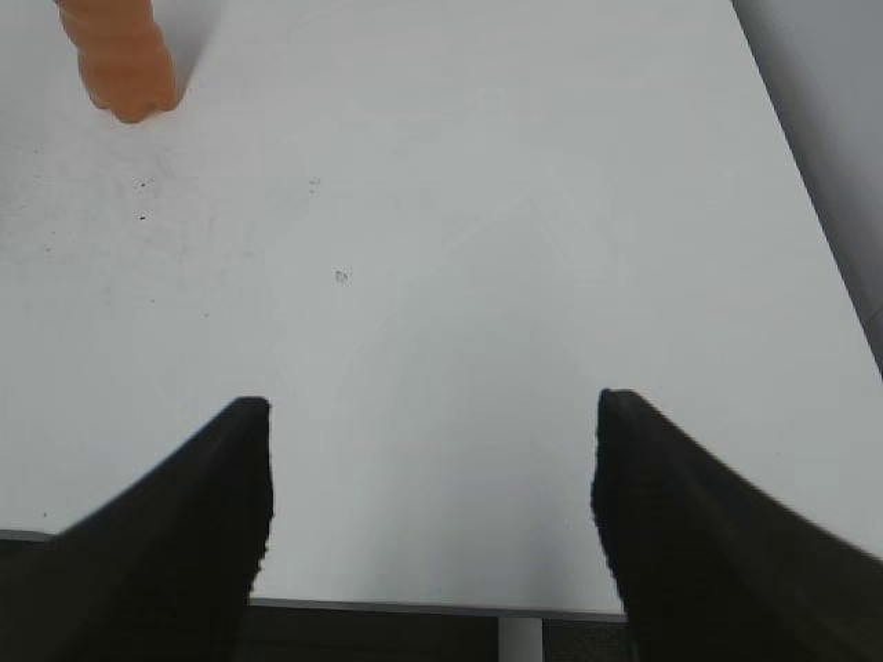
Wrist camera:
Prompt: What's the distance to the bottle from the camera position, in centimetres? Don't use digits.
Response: Forty-six centimetres

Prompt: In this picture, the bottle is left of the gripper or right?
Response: Left

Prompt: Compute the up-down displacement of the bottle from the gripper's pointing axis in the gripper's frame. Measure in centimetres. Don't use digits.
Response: Up three centimetres

